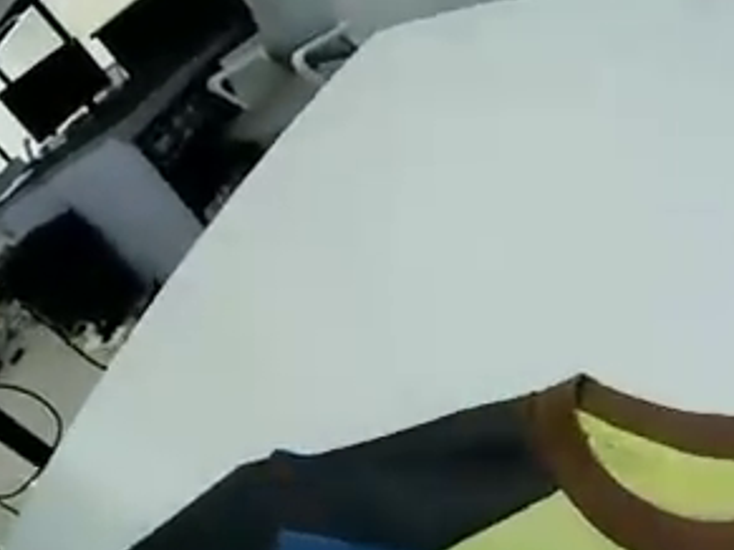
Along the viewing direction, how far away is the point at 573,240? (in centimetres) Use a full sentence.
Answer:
Measured from the camera, the point at 573,240 is 28.5 centimetres away.
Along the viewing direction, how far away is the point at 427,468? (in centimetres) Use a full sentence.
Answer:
Measured from the camera, the point at 427,468 is 20.9 centimetres away.
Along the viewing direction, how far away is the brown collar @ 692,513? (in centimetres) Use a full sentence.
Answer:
Measured from the camera, the brown collar @ 692,513 is 15.0 centimetres away.
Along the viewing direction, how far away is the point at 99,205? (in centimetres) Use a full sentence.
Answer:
Measured from the camera, the point at 99,205 is 193.2 centimetres away.
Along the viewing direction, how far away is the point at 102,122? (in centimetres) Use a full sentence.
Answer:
Measured from the camera, the point at 102,122 is 192.8 centimetres away.
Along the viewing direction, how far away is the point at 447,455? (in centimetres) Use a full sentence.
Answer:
Measured from the camera, the point at 447,455 is 21.1 centimetres away.
